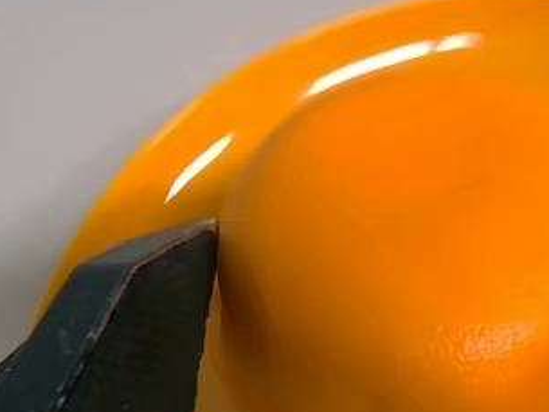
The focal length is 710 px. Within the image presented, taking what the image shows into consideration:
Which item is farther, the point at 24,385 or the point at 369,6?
the point at 369,6

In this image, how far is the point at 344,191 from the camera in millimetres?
93

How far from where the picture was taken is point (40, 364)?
68mm

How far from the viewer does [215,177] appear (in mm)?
169

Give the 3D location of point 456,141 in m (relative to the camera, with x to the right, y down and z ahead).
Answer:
(0.025, -0.009, 0.096)

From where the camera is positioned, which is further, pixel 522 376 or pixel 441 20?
pixel 441 20

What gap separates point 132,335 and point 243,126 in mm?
104

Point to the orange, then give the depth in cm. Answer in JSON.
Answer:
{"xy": [440, 288], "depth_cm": 8.2}

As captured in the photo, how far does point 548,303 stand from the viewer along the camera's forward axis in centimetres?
8.1

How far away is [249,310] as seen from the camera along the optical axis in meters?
0.096

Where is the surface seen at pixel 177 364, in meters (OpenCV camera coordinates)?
(-0.011, 0.019, 0.088)

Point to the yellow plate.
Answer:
(359, 71)

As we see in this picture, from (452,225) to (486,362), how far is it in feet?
0.056

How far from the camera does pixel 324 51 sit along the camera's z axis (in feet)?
0.594

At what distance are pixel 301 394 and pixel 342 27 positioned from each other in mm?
116

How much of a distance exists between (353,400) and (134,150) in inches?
5.01

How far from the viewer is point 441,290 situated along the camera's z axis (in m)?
0.082

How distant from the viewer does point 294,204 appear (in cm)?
9.5

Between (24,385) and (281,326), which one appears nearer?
(24,385)
